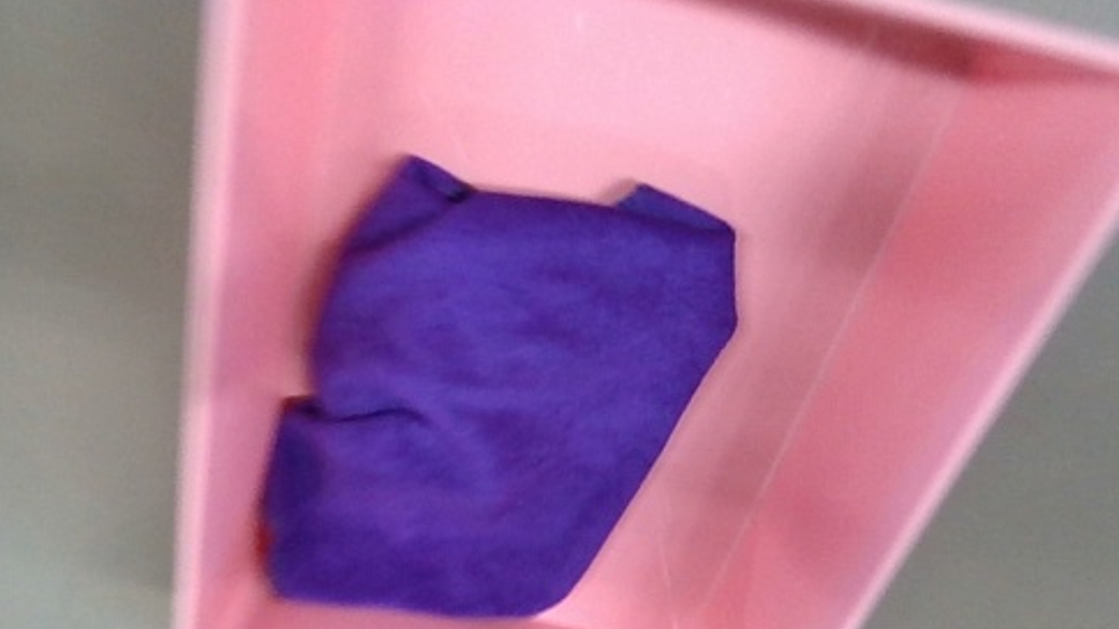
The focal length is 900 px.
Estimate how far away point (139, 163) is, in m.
0.35
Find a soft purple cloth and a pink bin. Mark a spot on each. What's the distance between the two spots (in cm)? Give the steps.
Soft purple cloth: pixel (519, 345), depth ≈ 35.7 cm
Pink bin: pixel (923, 165), depth ≈ 32.7 cm
Offset in the image plane ≈ 16.1 cm
Depth offset = 35.7 - 32.7 = 3.0 cm
Straight-line distance = √(offset in the image plane² + depth offset²) = √(16.1² + 3.0²) = 16.4 cm
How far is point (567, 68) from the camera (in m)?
0.32
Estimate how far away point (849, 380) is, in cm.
35.3
